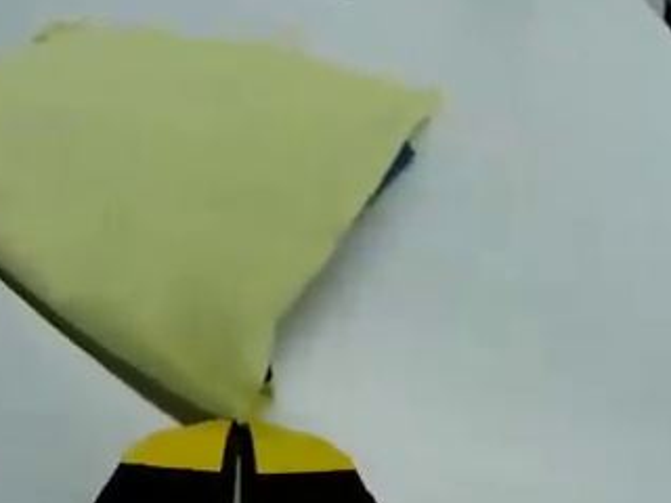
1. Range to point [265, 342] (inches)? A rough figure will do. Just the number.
6
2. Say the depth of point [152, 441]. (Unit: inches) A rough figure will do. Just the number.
4
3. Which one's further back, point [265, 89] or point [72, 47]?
point [72, 47]
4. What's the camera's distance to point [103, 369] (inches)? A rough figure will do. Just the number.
5
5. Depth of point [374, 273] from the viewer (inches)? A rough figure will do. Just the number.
7
